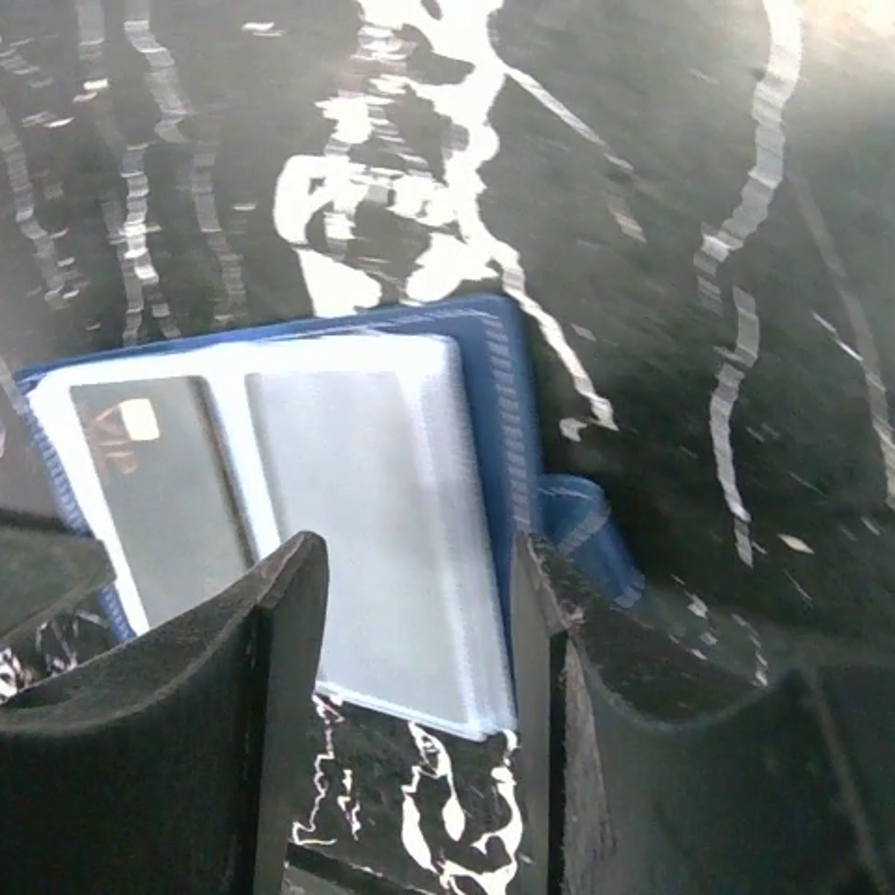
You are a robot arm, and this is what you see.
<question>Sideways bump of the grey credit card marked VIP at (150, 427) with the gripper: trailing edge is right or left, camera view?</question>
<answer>right</answer>
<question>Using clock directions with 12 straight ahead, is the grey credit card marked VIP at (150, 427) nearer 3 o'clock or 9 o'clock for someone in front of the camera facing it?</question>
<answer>3 o'clock</answer>
